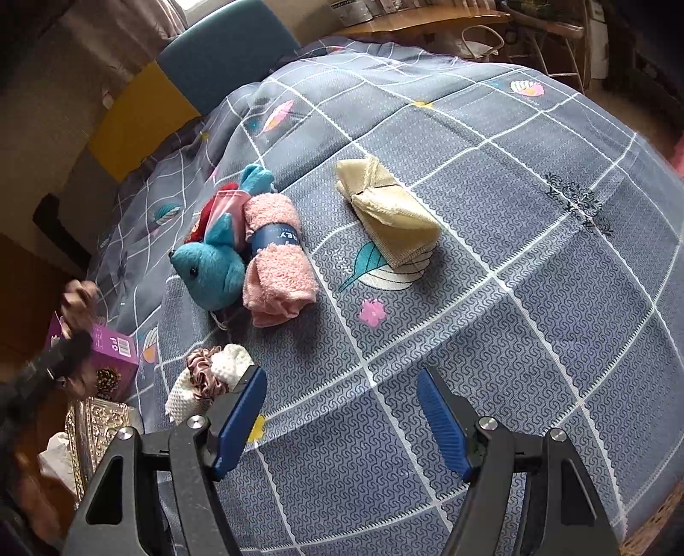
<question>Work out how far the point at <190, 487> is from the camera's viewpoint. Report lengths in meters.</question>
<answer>0.045 meters</answer>
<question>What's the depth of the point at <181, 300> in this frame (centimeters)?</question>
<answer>28.5 centimeters</answer>
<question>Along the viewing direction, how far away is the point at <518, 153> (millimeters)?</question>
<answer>176 millimeters</answer>
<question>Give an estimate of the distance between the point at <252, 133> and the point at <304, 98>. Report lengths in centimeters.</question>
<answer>10.0 centimeters</answer>
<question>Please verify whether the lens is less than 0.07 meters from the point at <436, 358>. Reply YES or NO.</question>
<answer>NO</answer>
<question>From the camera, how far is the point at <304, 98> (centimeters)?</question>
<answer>31.0 centimeters</answer>
